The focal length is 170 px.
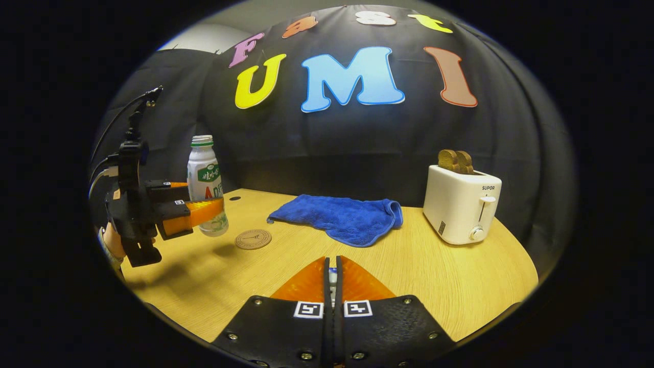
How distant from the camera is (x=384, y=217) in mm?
381

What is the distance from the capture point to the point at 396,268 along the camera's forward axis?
0.753 ft

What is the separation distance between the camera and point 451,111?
37.5cm

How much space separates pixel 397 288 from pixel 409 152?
43.4 centimetres

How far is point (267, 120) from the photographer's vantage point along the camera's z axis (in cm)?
59.3

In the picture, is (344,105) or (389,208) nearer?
(389,208)

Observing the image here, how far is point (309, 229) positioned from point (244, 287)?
0.777 feet

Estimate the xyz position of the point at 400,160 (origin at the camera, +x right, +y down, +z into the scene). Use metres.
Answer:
(0.233, -0.101, 0.476)

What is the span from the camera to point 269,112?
1.907ft

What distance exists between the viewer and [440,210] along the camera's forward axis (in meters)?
0.309

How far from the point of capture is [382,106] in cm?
43.9

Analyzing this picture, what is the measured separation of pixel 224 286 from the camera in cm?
18.0

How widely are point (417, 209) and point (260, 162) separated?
2.154ft

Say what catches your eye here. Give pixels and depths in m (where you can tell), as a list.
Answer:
- round coaster [253, 238]: 0.342 m
- white toaster [463, 209]: 0.227 m
- blue cloth [340, 217]: 0.402 m
- teapot lid [333, 276]

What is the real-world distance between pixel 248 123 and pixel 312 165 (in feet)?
1.298

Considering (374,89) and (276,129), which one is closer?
(374,89)

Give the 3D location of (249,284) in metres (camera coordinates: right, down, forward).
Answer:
(-0.127, 0.176, 0.198)

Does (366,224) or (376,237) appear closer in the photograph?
(376,237)
